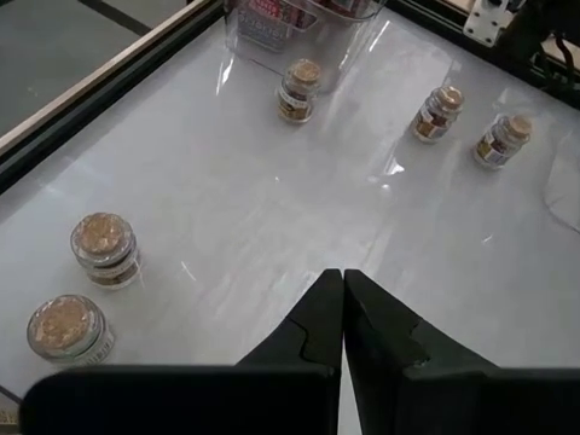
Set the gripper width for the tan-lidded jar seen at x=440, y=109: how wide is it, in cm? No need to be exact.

That'd be about 4 cm.

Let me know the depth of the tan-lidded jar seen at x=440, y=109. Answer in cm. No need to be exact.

Close to 43 cm.

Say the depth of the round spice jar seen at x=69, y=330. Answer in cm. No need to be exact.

23 cm, roughly.

